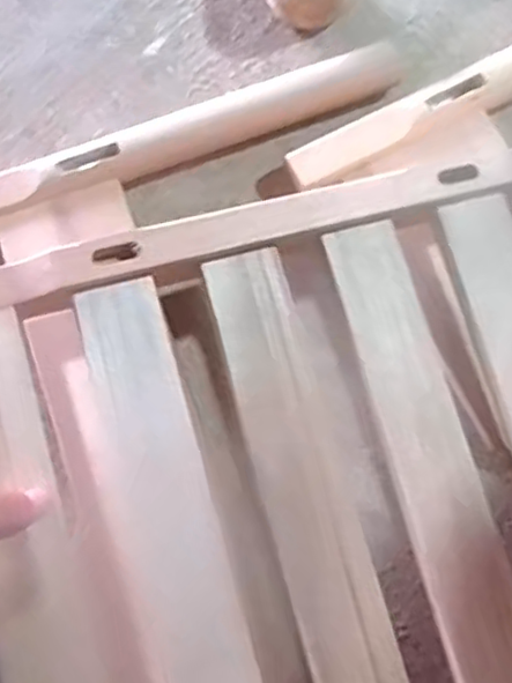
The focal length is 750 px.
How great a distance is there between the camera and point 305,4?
685 millimetres

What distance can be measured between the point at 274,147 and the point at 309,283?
136 mm

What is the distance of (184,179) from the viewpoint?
698 millimetres

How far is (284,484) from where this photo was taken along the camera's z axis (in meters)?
0.540

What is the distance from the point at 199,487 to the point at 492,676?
0.243m

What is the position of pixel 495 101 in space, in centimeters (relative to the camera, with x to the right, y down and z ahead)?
(22.3, -22.6, 70.0)

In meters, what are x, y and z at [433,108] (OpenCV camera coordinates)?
(0.162, -0.214, 0.681)

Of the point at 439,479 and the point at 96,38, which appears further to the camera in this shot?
the point at 96,38

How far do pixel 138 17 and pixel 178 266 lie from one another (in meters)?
0.342

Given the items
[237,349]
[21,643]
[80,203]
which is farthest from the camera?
[80,203]

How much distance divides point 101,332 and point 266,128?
28.3 centimetres

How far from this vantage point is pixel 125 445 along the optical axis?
543mm

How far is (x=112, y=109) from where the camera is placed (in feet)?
2.338

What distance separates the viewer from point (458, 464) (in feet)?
1.849

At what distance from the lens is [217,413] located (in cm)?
66.9

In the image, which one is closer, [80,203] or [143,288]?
[143,288]

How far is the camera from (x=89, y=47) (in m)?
0.719

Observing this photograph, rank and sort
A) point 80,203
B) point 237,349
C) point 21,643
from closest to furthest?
point 21,643, point 237,349, point 80,203

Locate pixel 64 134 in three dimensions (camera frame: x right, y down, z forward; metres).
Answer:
(-0.187, -0.202, 0.704)

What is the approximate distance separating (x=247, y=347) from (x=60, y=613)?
0.219 metres

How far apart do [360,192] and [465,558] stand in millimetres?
277

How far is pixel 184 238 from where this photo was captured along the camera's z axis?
52.6 cm

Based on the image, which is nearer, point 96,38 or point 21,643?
point 21,643
